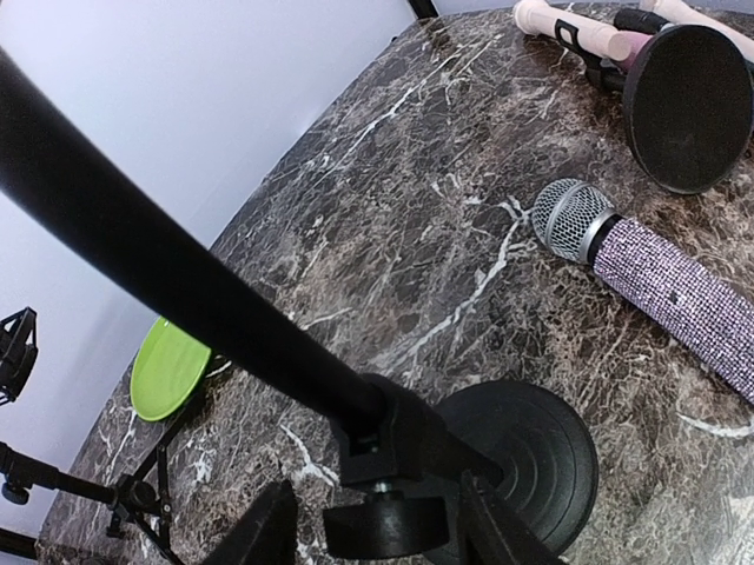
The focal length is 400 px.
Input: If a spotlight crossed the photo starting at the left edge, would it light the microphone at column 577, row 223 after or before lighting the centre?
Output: after
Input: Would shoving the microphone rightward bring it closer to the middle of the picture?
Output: no
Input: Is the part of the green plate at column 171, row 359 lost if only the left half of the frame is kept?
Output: no
